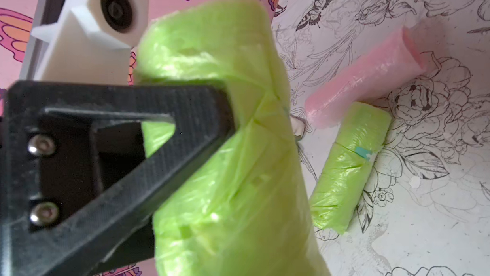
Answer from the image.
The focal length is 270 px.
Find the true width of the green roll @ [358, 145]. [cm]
4.9 centimeters

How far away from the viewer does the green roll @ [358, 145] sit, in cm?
29.2 centimeters

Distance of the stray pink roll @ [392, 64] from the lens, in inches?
11.1 inches

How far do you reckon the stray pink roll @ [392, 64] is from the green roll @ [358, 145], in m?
0.087 meters

